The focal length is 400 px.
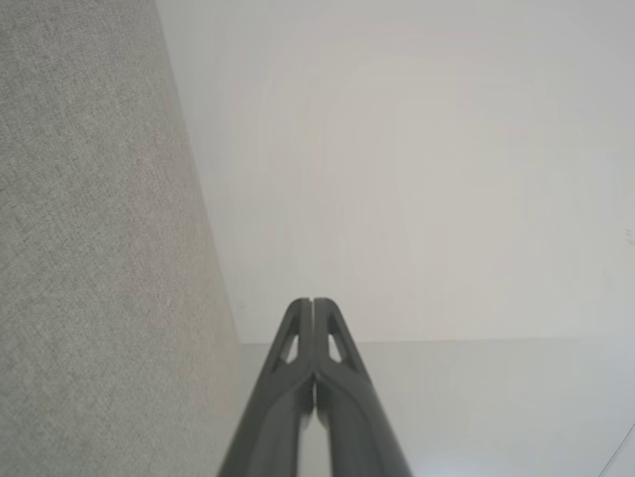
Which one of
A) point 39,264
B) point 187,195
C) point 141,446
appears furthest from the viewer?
point 187,195

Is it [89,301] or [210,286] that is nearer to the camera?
[89,301]

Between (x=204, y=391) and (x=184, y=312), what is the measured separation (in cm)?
8.7

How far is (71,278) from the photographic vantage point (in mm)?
196

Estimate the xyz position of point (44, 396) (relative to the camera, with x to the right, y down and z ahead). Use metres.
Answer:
(-0.123, 0.071, 0.171)

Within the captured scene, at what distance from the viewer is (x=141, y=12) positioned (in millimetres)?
314

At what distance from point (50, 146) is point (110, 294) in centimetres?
8.5

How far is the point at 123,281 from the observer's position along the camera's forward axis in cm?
24.3

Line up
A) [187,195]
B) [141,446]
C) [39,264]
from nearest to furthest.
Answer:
[39,264] < [141,446] < [187,195]

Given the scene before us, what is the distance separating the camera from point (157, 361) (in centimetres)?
27.8

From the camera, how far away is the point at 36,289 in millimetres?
173

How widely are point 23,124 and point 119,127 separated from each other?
0.299ft

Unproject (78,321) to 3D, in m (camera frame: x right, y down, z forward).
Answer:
(-0.121, 0.042, 0.197)

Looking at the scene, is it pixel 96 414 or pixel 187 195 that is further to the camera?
pixel 187 195

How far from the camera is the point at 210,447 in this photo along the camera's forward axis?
364mm

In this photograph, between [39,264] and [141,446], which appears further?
[141,446]

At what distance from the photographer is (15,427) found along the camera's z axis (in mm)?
155

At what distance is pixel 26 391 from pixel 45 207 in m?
0.082

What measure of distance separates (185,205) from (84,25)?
0.543 ft

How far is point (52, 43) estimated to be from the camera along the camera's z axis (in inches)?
7.84

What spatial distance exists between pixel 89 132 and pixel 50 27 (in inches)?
2.04

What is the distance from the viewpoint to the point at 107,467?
208mm

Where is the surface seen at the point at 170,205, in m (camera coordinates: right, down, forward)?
(-0.122, -0.027, 0.333)
